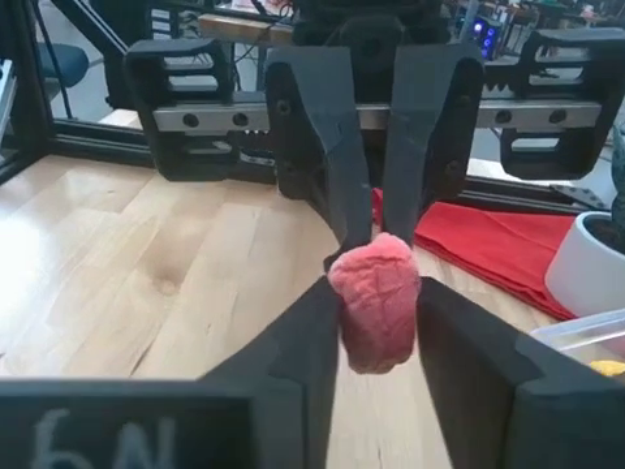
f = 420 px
### The point at x=29, y=37: more than 30 cm from the lens or not?
A: Yes
B: No
A

### Does the point at x=600, y=47 appear closer to the camera than the point at x=365, y=295 in this picture?
A: No
B: Yes
A

### How far back from the lens is the point at x=44, y=450?
A: 3.8 cm
B: 20.0 cm
C: 11.5 cm
D: 6.6 cm
A

### Guess how far the point at x=573, y=185 is from the lens.
A: 19.9 cm
B: 34.7 cm
C: 60.3 cm
C

### The point at x=600, y=47 is how far from the point at x=44, y=450?
A: 6.4 cm
B: 11.1 cm
C: 19.0 cm
D: 32.5 cm
C

### Work out how far the point at x=375, y=159 is from the camera's viewpoint.
A: 24.9 cm
B: 12.0 cm
C: 17.3 cm
C

